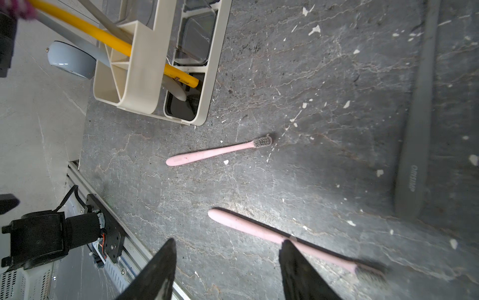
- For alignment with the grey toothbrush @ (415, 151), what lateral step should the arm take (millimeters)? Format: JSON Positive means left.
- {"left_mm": -144}
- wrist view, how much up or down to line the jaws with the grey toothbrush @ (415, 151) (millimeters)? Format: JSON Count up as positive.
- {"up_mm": 28}
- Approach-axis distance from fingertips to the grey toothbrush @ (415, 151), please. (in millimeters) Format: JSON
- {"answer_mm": 56}
